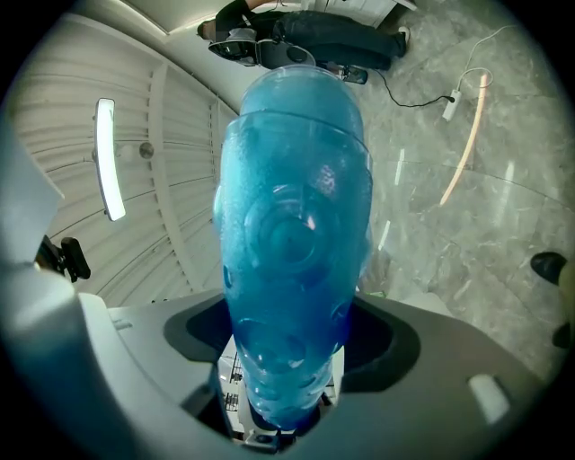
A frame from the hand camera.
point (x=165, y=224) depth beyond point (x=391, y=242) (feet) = 2
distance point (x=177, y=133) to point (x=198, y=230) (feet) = 6
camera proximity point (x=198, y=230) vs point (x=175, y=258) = point (x=175, y=258)
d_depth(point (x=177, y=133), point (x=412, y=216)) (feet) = 3
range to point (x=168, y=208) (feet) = 6
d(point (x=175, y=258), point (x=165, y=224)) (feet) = 2
